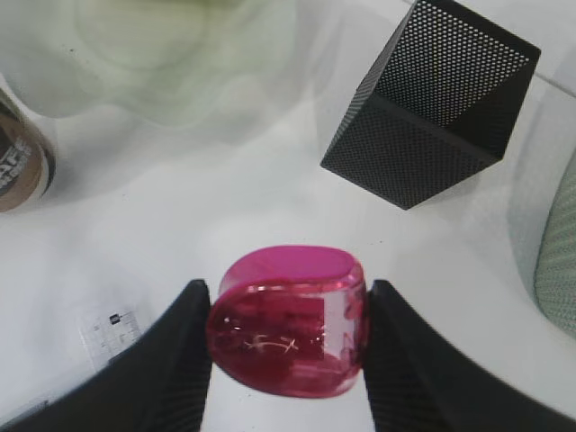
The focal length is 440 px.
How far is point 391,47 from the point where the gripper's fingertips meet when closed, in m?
0.17

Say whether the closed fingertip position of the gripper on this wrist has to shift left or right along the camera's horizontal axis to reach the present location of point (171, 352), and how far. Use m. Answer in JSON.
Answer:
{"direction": "left", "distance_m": 0.021}

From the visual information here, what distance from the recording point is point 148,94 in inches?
11.80

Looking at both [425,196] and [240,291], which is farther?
[425,196]

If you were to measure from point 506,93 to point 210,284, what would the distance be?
0.679 ft

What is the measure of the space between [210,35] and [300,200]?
137 millimetres

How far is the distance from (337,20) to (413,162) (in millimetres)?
156

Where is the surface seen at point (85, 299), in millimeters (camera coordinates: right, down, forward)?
(-123, 60, 267)

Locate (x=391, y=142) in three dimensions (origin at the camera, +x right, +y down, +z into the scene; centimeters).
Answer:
(5.6, -3.1, 24.3)

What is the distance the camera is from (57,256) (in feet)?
0.89

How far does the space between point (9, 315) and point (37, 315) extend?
0.050ft

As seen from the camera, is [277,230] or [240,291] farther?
[277,230]

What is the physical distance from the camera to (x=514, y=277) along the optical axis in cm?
31.5

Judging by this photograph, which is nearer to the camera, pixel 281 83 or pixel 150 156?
pixel 150 156

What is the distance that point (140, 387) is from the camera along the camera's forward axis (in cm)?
7.1

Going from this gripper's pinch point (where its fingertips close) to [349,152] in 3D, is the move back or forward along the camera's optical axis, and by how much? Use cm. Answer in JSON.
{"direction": "forward", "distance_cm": 15.3}

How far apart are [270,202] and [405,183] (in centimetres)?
9.0

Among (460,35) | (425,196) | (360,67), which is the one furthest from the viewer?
(360,67)

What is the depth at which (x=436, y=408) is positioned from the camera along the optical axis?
0.06 meters

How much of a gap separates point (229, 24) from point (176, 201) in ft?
0.45

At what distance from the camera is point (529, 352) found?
30.2cm

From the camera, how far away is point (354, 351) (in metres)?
0.11

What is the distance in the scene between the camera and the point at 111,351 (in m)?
0.26

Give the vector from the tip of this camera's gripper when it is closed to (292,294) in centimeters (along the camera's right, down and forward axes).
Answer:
(0.2, -0.3, -1.9)

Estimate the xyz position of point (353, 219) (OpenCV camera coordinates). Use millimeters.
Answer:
(44, 14, 307)

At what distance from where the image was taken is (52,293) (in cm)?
26.5

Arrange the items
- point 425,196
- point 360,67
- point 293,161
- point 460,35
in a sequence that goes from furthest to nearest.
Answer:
point 360,67 → point 293,161 → point 425,196 → point 460,35
